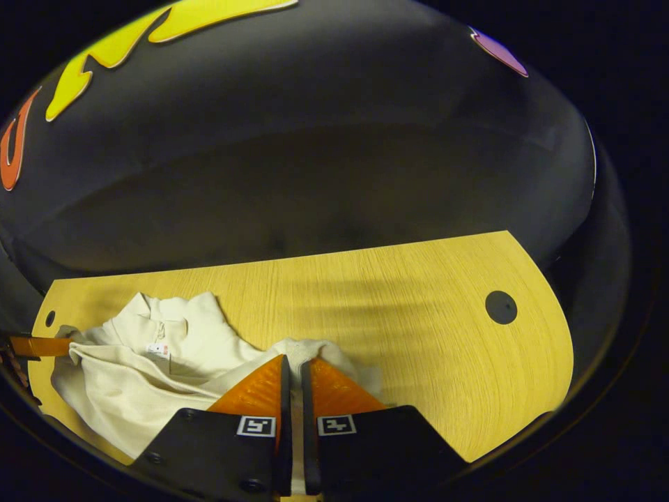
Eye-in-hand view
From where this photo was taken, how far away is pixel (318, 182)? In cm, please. 24.8 cm
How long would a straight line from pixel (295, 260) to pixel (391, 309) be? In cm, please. 16.0 cm
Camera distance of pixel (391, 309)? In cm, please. 25.7 cm
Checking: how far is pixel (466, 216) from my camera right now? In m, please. 0.327 m
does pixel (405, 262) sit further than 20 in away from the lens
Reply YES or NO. NO
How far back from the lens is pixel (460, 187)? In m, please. 0.280 m
